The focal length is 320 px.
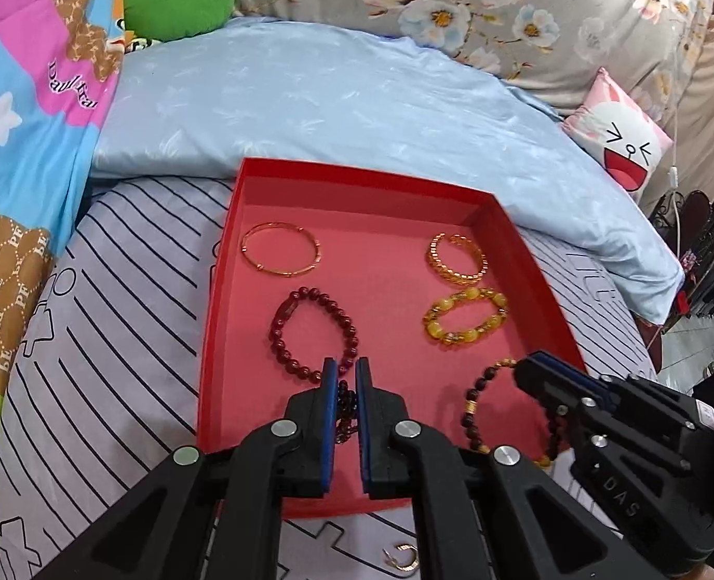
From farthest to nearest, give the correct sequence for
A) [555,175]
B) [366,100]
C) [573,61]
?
[573,61]
[555,175]
[366,100]

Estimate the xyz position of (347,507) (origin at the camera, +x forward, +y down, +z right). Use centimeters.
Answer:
(14.1, 11.5, -0.4)

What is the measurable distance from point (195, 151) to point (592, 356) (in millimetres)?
433

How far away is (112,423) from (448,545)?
0.184 m

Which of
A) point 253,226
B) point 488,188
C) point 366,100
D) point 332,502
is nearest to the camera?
point 332,502

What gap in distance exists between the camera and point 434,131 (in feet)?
1.273

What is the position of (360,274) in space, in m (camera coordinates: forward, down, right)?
(0.246, -0.012, 0.003)

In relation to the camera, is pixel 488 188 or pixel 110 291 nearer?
pixel 110 291

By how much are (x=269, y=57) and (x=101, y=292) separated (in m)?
0.505

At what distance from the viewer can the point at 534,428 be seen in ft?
0.647

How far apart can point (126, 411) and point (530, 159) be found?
612 millimetres

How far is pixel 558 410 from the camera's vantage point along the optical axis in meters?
0.121

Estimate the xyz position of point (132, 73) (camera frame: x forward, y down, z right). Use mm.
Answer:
(321, -340, -350)

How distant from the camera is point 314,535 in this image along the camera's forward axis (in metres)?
0.131

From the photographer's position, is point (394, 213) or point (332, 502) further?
point (394, 213)

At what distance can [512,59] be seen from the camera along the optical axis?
2.536ft

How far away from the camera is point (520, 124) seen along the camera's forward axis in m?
0.611

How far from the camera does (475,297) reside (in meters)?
0.257

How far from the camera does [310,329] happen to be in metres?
0.206

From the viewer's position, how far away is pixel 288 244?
0.245 meters

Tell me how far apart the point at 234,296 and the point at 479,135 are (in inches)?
17.29

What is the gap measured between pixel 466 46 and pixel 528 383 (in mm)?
1079

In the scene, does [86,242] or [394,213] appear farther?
[394,213]
